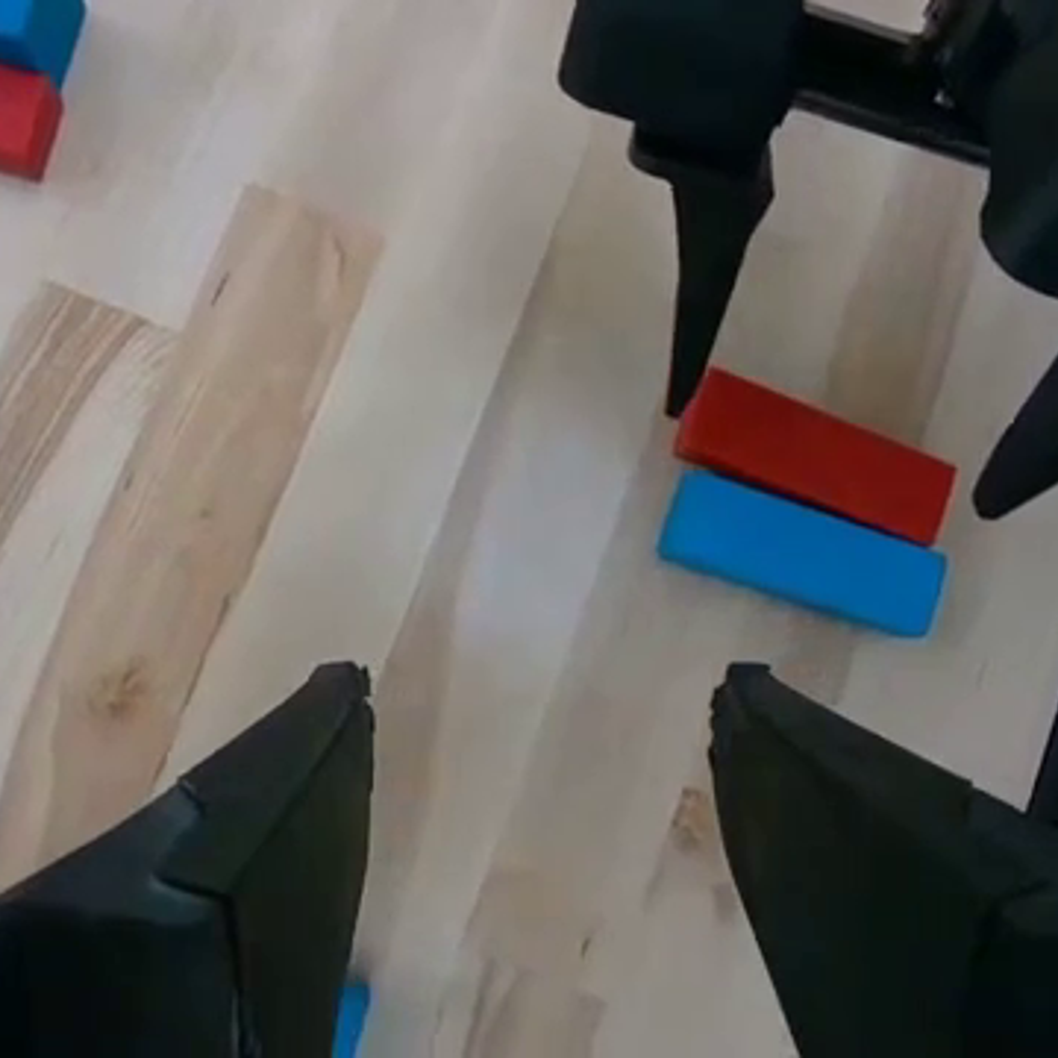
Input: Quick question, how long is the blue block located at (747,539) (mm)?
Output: 77mm
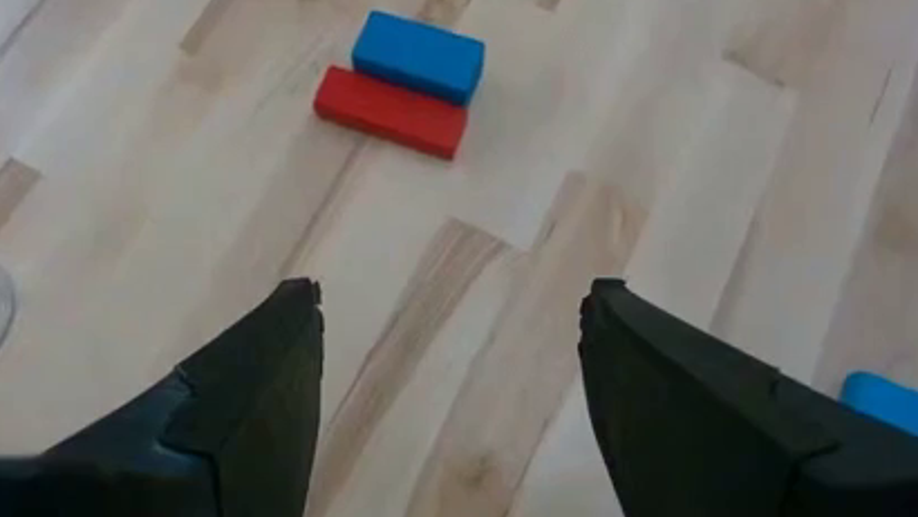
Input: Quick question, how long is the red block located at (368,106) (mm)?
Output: 76mm
